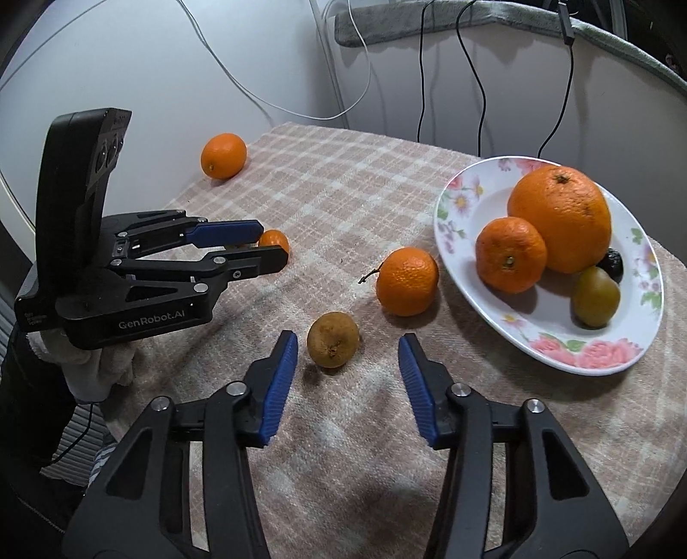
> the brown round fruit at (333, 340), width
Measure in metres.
0.029
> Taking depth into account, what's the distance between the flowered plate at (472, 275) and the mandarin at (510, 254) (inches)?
1.0
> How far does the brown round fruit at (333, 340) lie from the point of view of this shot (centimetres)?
12.6
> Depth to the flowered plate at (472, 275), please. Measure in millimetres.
126
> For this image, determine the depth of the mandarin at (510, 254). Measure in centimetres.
10.4
